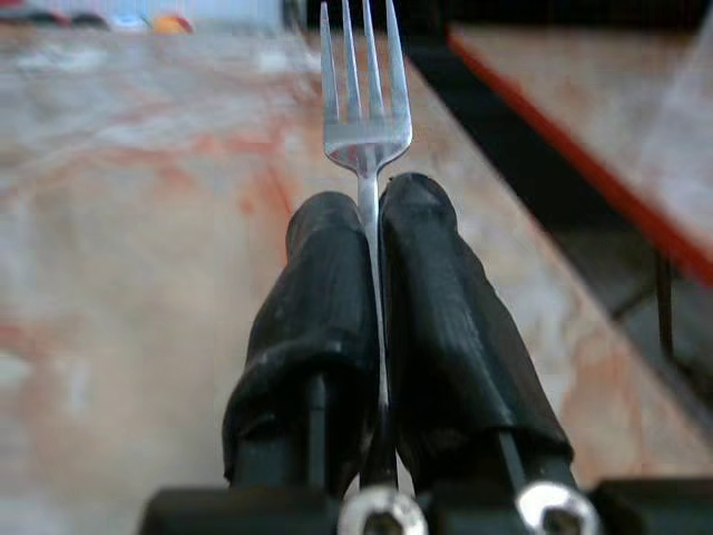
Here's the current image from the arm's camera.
Looking at this photo, what's the depth of the silver fork at (368, 134) (cm)? -> 11.2cm
What's nearer the camera in this picture, the spot at (146, 184) or the spot at (286, 138)? -> the spot at (146, 184)
Tell me how far it is between the silver fork at (368, 134) and the spot at (146, 184). Report lengths in cm. -> 23.7cm
How far does the camera sit from the spot at (568, 110) (cm)? -> 41.7cm
Between the spot at (58, 420) and the spot at (370, 156), which is at greater depth? -> the spot at (58, 420)
